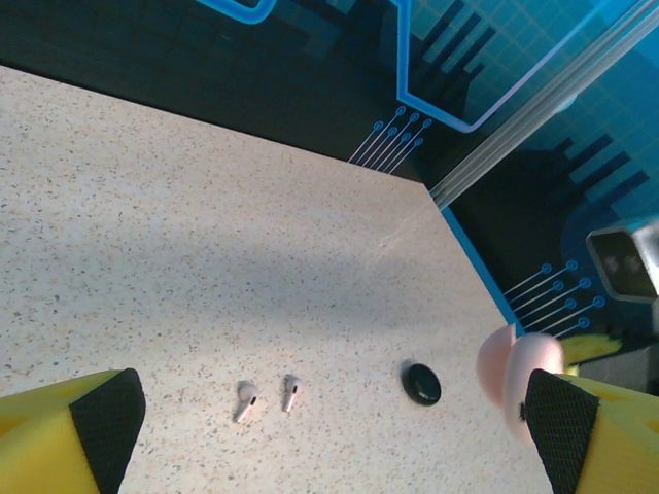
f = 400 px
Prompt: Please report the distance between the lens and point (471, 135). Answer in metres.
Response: ~0.782 metres

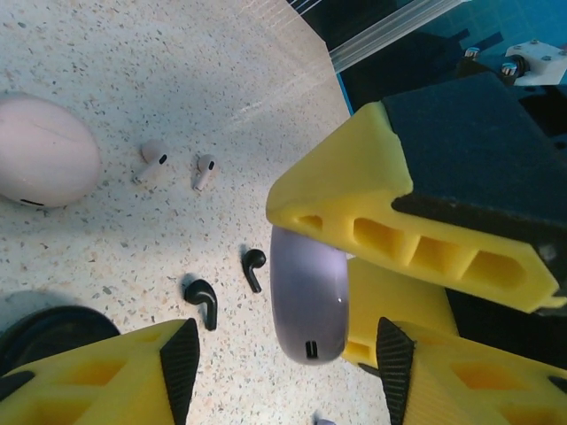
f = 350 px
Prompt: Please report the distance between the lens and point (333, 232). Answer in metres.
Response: ~0.081 metres

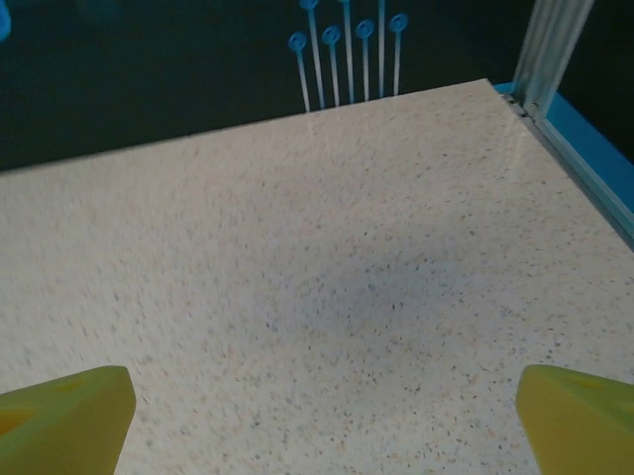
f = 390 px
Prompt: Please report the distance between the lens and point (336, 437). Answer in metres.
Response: ~0.251 metres

